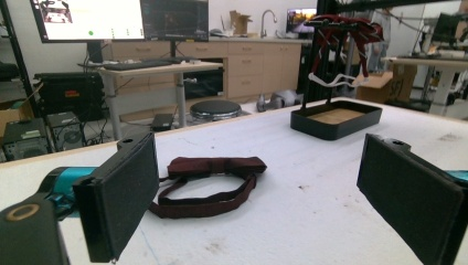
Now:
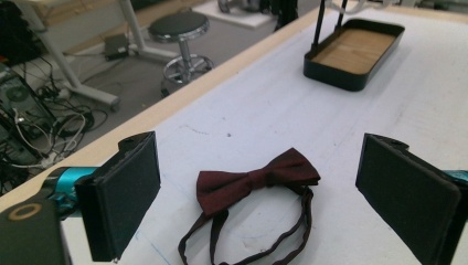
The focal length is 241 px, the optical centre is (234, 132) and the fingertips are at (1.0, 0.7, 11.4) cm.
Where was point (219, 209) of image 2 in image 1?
[180, 171]
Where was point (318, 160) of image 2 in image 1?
[275, 169]
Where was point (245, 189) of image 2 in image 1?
[205, 166]
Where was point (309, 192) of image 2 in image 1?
[253, 175]
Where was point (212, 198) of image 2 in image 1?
[177, 166]
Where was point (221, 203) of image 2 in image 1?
[182, 168]
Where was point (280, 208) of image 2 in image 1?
[229, 187]
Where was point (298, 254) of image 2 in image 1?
[229, 211]
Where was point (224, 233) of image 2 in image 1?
[178, 192]
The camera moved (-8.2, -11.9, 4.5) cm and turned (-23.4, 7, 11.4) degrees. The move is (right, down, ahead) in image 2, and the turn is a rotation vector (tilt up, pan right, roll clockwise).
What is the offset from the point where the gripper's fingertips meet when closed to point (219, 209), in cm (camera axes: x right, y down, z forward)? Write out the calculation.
In image 1: (180, 171)
Lens distortion: small
Without the rotation = (180, 171) rotated by (23.4, -7, -11.4) degrees = (146, 85)
Disparity in y = 85 - 209 = -124 px
Pixels from centre = 85 - 132 = -47 px
Depth = (focal length * move down - pixels from centre * move ahead) / disparity = (241 * (-11.9) - (-47) * 4.5) / (-124) = (-2867.9 - (-211.5)) / (-124) = -2656.4 / (-124) = 21.4 cm
Right of the camera = (x - centre x) * depth / focal length = (219 - 234) * 21.4 / 241 = -1.3 cm
Down from the camera = (y - centre y) * depth / focal length = (209 - 132) * 21.4 / 241 = 6.8 cm
Offset = (right, down, depth) - fingertips = (-1.3, 6.8, 21.4) - (1.0, 0.7, 11.4) = (-2.3, 6.1, 10.0) cm
Between the fingers? no
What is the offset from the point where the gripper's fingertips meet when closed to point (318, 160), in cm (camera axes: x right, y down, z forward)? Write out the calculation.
In image 1: (275, 169)
Lens distortion: small
Without the rotation = (275, 169) rotated by (23.4, -7, -11.4) degrees = (242, 63)
Disparity in y = 63 - 160 = -97 px
Pixels from centre = 63 - 132 = -69 px
Depth = (focal length * move down - pixels from centre * move ahead) / disparity = (241 * (-11.9) - (-69) * 4.5) / (-97) = (-2867.9 - (-310.5)) / (-97) = -2557.4 / (-97) = 26.4 cm
Right of the camera = (x - centre x) * depth / focal length = (318 - 234) * 26.4 / 241 = 9.2 cm
Down from the camera = (y - centre y) * depth / focal length = (160 - 132) * 26.4 / 241 = 3.1 cm
Offset = (right, down, depth) - fingertips = (9.2, 3.1, 26.4) - (1.0, 0.7, 11.4) = (8.2, 2.4, 15.0) cm
Between the fingers? no
